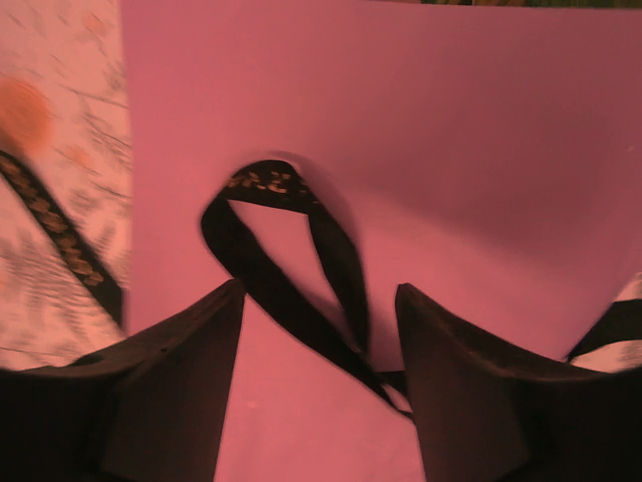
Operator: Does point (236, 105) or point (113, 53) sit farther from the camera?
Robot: point (113, 53)
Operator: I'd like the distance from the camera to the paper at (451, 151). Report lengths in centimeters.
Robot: roughly 16.0 centimetres
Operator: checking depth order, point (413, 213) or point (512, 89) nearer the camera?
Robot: point (512, 89)
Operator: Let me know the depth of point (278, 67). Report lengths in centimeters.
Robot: roughly 16.5 centimetres
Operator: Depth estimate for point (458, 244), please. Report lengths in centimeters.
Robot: roughly 17.6 centimetres
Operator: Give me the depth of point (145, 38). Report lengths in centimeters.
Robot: roughly 17.4 centimetres
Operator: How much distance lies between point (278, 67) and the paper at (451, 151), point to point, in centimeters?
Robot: roughly 8.0 centimetres
